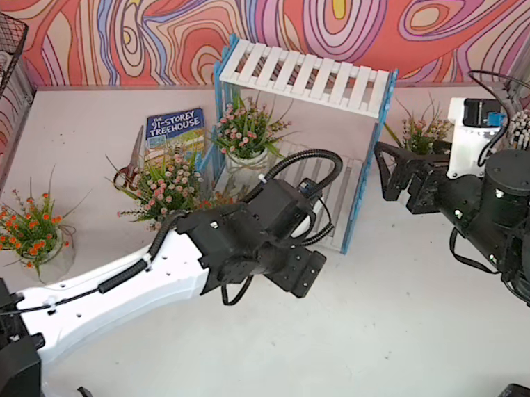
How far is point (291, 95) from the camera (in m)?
0.85
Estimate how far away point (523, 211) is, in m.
0.46
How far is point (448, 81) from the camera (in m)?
1.28
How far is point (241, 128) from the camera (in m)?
0.93
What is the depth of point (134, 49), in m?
1.18
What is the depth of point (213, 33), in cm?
115.4
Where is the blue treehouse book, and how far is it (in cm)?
(167, 135), 111.0 cm
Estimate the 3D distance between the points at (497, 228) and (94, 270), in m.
0.39
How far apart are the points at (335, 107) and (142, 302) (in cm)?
46.6
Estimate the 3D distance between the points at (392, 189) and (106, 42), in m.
0.81
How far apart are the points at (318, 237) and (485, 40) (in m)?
0.78
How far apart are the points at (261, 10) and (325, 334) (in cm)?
67.0
